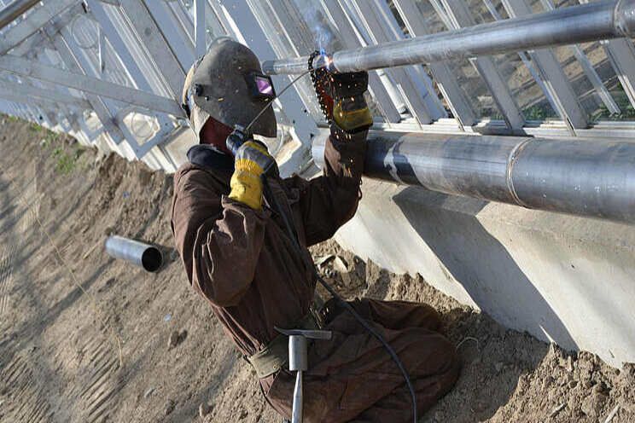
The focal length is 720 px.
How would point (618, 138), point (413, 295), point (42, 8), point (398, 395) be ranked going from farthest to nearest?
point (42, 8), point (413, 295), point (398, 395), point (618, 138)

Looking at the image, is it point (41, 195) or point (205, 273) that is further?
point (41, 195)

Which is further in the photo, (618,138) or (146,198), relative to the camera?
(146,198)

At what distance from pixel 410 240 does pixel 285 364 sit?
115 centimetres

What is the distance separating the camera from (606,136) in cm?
300

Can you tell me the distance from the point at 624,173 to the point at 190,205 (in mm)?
1763

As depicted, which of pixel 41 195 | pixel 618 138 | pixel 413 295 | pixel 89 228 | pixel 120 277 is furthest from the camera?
pixel 41 195

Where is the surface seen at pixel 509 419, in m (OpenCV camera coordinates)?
(0.85, 0.92, 3.20)

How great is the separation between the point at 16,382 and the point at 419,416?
20.3 feet

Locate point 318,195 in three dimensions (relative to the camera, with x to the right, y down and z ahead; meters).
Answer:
(0.01, -0.08, 3.81)

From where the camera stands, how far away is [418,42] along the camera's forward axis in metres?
2.66

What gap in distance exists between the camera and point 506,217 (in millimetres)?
3160

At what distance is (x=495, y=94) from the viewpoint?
347cm

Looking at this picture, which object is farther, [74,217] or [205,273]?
[74,217]

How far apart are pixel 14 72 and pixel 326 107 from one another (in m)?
3.74

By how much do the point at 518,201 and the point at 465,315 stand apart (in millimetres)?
1226

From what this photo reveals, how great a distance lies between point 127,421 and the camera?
238 inches

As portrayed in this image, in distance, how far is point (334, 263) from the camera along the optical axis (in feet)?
17.8

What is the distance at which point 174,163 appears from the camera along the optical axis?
9.16 metres

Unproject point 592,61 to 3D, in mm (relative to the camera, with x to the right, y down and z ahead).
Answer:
(1153, -627, 3035)

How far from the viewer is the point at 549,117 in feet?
11.0

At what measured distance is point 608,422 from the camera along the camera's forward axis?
9.24 feet

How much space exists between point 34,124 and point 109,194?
1025 cm
